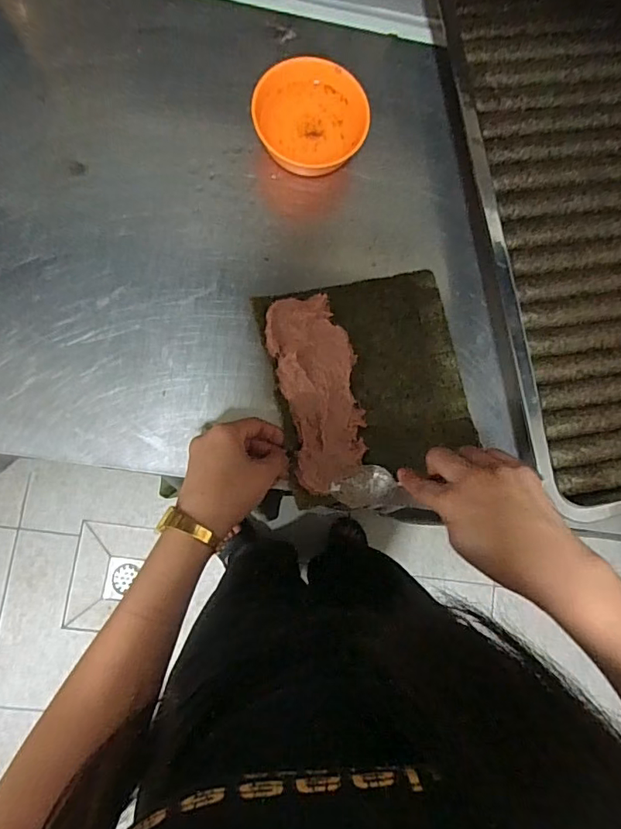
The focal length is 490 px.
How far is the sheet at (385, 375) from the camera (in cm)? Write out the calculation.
Edge pixels: (282, 294), (328, 506)
Real size ≈ 20.2 cm
Size in the image = √((328 - 282)² + (506 - 294)²) = 217 px
Distance from the camera = focal length × real size / size in the image = 490 × 20.2 / 217 = 45.6 cm
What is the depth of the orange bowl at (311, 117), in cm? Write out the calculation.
Edge pixels: (310, 56), (310, 178)
Real size ≈ 11.6 cm
Size in the image = 178 - 56 = 122 px
Distance from the camera = focal length × real size / size in the image = 490 × 11.6 / 122 = 46.6 cm
